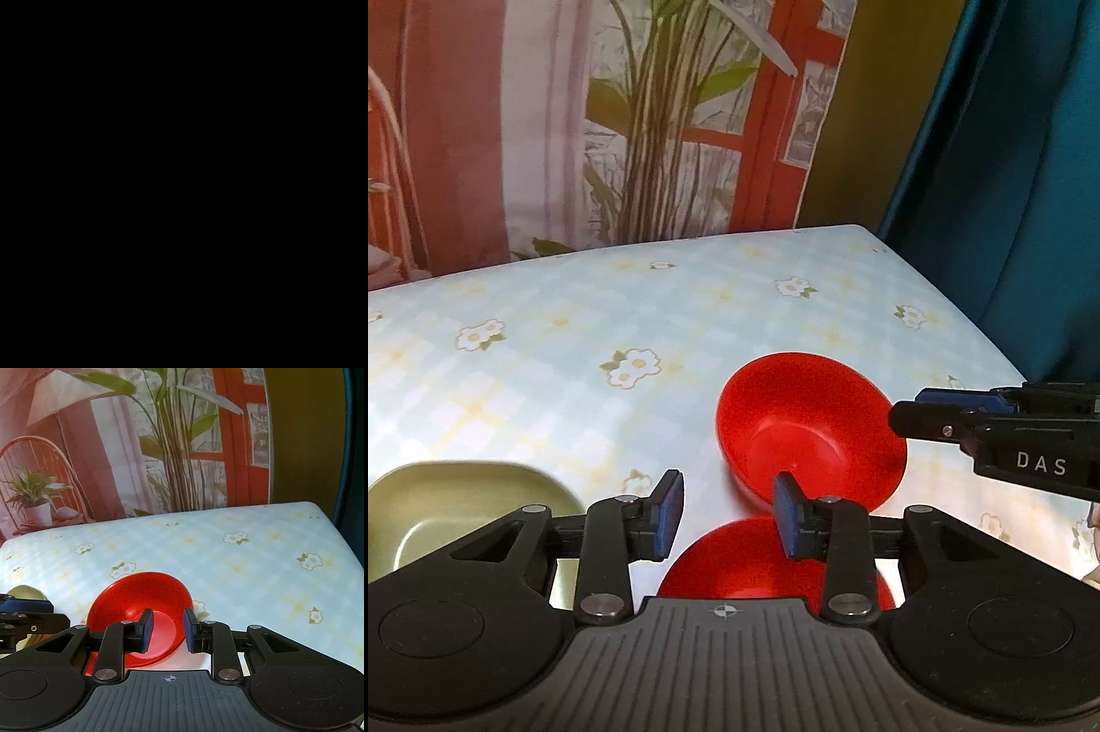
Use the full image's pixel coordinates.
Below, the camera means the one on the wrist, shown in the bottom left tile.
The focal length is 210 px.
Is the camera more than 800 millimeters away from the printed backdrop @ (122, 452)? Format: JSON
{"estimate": false}

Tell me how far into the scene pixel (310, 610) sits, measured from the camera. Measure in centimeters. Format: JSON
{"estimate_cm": 22.5}

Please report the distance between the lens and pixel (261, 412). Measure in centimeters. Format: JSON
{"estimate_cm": 35.2}

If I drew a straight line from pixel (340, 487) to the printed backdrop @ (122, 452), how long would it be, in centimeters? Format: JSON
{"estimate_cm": 60.6}

